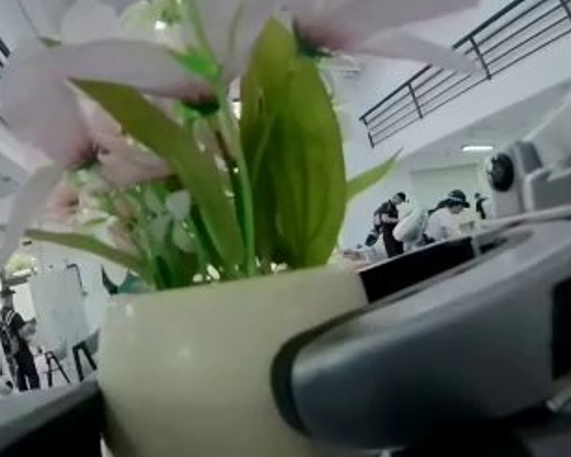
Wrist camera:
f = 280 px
[request] The surface at (393,114): how much farther than the surface at (67,311)?
[reply] The gap is 207 cm.
[request] Looking at this photo, what's the depth of the surface at (419,145)?
[reply] Roughly 526 cm.
[request] Determine whether the surface at (469,168) or the surface at (93,303) is closer to the camera.
[reply] That would be the surface at (93,303).
[request] depth of the surface at (445,82)
[reply] It's roughly 442 cm from the lens.
